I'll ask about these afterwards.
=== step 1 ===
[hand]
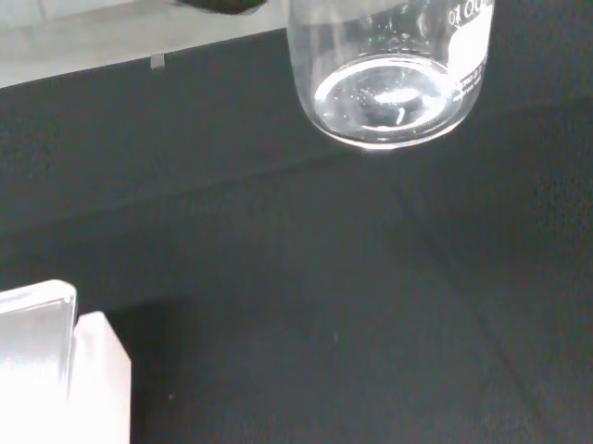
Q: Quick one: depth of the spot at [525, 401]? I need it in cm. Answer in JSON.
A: {"estimate_cm": 28.8}
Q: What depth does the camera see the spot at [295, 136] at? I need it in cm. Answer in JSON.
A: {"estimate_cm": 47.1}
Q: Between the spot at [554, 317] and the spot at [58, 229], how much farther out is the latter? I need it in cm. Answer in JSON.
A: {"estimate_cm": 9.3}
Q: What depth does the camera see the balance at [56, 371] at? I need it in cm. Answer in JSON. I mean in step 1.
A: {"estimate_cm": 27.4}
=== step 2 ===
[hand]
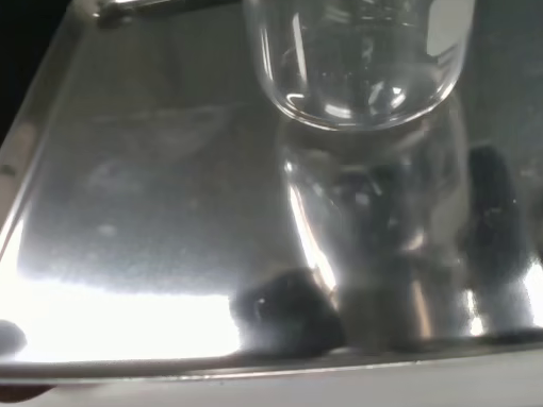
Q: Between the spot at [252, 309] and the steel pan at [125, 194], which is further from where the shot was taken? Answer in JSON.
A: {"estimate": "steel pan at [125, 194]"}
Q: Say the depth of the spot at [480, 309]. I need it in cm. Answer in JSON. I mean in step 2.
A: {"estimate_cm": 11.7}
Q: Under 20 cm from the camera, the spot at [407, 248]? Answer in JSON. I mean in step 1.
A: {"estimate": false}
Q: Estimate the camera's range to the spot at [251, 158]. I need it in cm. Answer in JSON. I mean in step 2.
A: {"estimate_cm": 15.9}
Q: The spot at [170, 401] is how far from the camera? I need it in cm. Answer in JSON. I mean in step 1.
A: {"estimate_cm": 30.5}
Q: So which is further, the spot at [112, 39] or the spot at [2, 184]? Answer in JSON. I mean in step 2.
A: {"estimate": "spot at [112, 39]"}
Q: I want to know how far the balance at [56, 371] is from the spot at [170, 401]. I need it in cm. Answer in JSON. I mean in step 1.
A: {"estimate_cm": 6.2}
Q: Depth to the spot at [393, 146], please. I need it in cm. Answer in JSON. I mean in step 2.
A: {"estimate_cm": 15.3}
